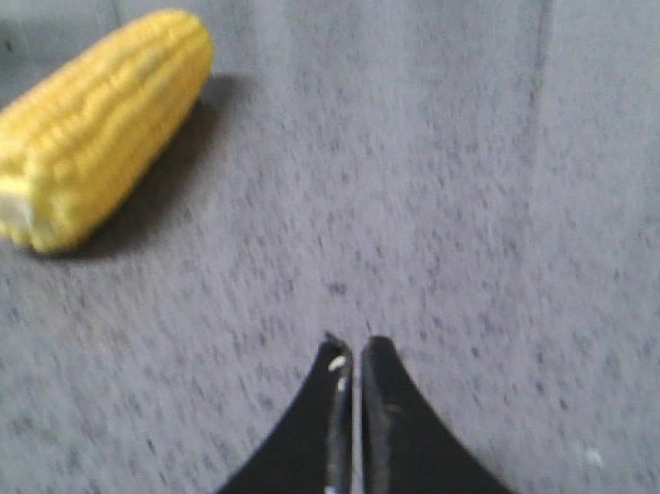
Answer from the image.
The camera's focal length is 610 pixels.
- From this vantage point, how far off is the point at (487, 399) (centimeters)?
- Approximately 16.1 centimeters.
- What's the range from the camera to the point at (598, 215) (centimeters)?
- Approximately 21.7 centimeters.
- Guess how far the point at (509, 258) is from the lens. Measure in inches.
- Approximately 8.0 inches.
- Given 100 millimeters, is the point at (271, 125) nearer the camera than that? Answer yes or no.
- No.
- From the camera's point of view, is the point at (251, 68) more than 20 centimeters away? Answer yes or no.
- Yes.
